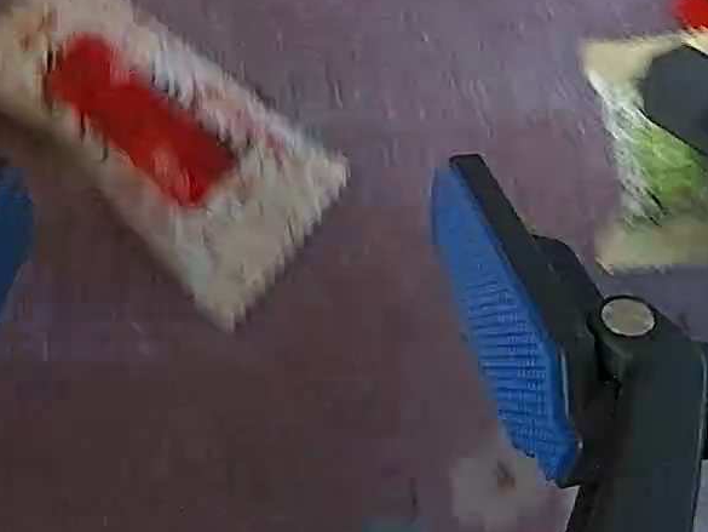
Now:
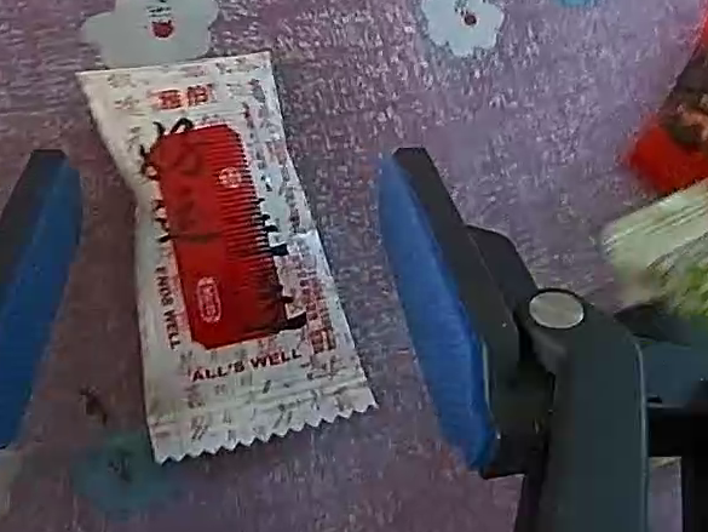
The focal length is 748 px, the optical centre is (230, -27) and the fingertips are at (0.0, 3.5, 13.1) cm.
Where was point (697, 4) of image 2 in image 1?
out of view
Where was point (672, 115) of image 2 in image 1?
out of view
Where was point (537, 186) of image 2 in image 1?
[606, 9]
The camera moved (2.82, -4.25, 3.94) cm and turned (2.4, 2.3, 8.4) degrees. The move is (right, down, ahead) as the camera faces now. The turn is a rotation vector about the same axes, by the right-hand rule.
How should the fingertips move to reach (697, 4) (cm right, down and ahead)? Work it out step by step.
In image 1: out of view, so can't triangulate
Depth ≈ 17.6 cm
Right of the camera ≈ 12.8 cm
Down from the camera ≈ 0.8 cm
Offset = (right, down, depth) − fingertips = (12.8, 0.8, 17.6) − (0.0, 3.5, 13.1) = (12.8, -2.7, 4.5) cm
Between the fingers? no
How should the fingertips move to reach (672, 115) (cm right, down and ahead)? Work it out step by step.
In image 1: out of view, so can't triangulate
Depth ≈ 15.2 cm
Right of the camera ≈ 10.4 cm
Down from the camera ≈ 3.3 cm
Offset = (right, down, depth) − fingertips = (10.4, 3.3, 15.2) − (0.0, 3.5, 13.1) = (10.4, -0.2, 2.1) cm
Between the fingers? no
